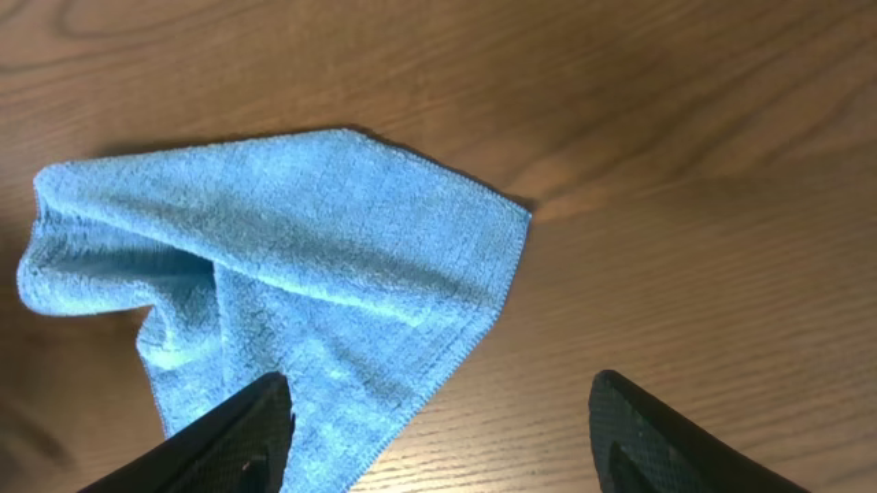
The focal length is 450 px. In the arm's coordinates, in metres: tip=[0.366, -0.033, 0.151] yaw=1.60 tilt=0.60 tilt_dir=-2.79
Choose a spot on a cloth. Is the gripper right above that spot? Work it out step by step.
Cloth: at (315, 254)
Where the gripper would land: (495, 343)
Gap right in the image ≈ -0.105 m
Gap up in the image ≈ 0.051 m
Image right, in the arm's axes = (cos(yaw), sin(yaw)) = (cos(1.60), sin(1.60)) = (-0.029, 1.000)
Image up, in the arm's axes = (-sin(yaw), cos(yaw)) = (-1.000, -0.029)
Move = gap right × image right + gap up × image up = -0.105 × (-0.029, 1.000) + 0.051 × (-1.000, -0.029) = (-0.048, -0.106) m
Goal = tip + move = (0.366, -0.033) + (-0.048, -0.106) = (0.318, -0.139) m
Length of the move = √((-0.048)² + (-0.106)²) = 0.116 m
Lined up (within 0.02 m)? 0.116 ≥ 0.02, so no
